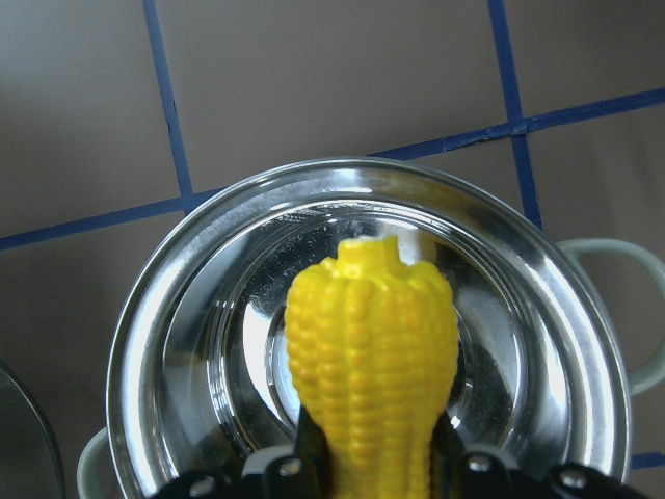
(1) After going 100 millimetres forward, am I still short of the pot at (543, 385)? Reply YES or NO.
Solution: NO
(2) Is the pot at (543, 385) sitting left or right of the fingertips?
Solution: Right
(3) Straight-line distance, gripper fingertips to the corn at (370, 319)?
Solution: About 2 inches
